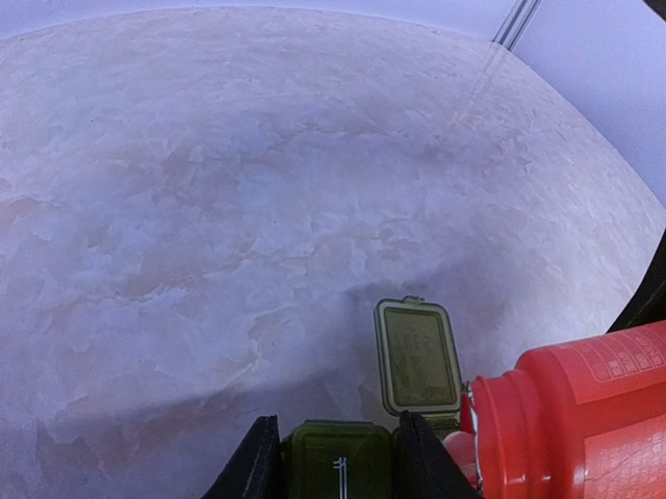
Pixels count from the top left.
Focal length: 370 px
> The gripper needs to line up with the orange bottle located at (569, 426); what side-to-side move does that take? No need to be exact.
right 4 centimetres
